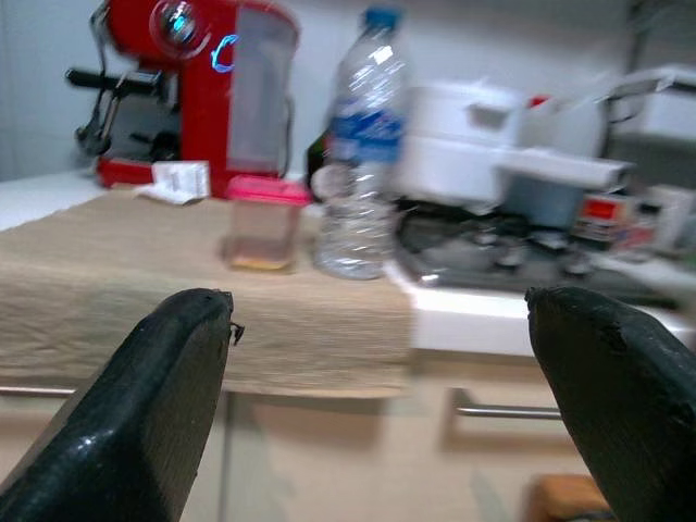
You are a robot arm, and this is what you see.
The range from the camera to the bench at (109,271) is 30 centimetres.
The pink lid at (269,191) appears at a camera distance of 35 centimetres.
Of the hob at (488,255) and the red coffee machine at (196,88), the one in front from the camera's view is the hob.
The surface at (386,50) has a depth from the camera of 33 centimetres.
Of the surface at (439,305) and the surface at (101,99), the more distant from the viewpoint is the surface at (101,99).
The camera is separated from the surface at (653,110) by 77 centimetres.
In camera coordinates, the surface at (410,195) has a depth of 66 centimetres.
